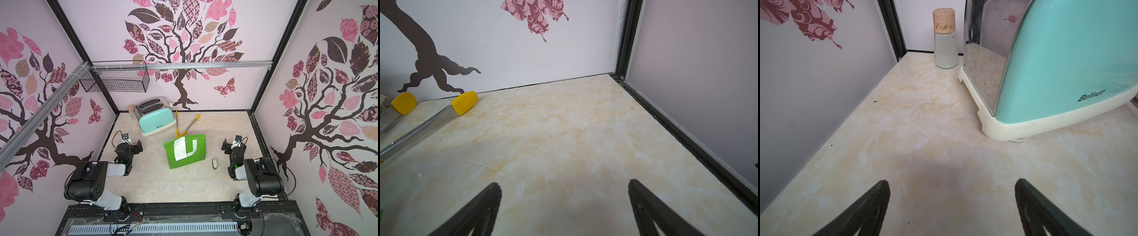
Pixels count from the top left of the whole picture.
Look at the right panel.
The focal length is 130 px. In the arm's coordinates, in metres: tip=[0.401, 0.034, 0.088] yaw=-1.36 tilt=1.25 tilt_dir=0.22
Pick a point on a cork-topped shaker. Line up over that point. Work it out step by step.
Cork-topped shaker: at (945, 41)
Spot straight below the gripper: (951, 211)
Gap right in the picture ≈ -0.013 m
Gap up in the picture ≈ 0.312 m
Picture right, in the arm's axes = (cos(yaw), sin(yaw)) = (cos(-1.36), sin(-1.36)) = (0.209, -0.978)
Picture up, in the arm's axes = (-sin(yaw), cos(yaw)) = (0.978, 0.209)
Move = gap right · picture right + gap up · picture up = -0.013 · (0.209, -0.978) + 0.312 · (0.978, 0.209) = (0.302, 0.078) m
New position = tip + move = (0.401, 0.034) + (0.302, 0.078) = (0.703, 0.112) m
Length of the move = √(0.302² + 0.078²) = 0.312 m
Lined up already (within 0.02 m)? 0.312 ≥ 0.02, so no
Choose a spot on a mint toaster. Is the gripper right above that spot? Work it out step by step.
Mint toaster: at (1066, 68)
Spot straight below the gripper: (951, 211)
Gap right in the picture ≈ 0.118 m
Gap up in the picture ≈ 0.092 m
Picture right, in the arm's axes = (cos(yaw), sin(yaw)) = (cos(-1.36), sin(-1.36)) = (0.209, -0.978)
Picture up, in the arm's axes = (-sin(yaw), cos(yaw)) = (0.978, 0.209)
Move = gap right · picture right + gap up · picture up = 0.118 · (0.209, -0.978) + 0.092 · (0.978, 0.209) = (0.115, -0.096) m
New position = tip + move = (0.401, 0.034) + (0.115, -0.096) = (0.516, -0.062) m
Length of the move = √(0.115² + (-0.096)²) = 0.150 m
Lined up (within 0.02 m)? 0.150 ≥ 0.02, so no
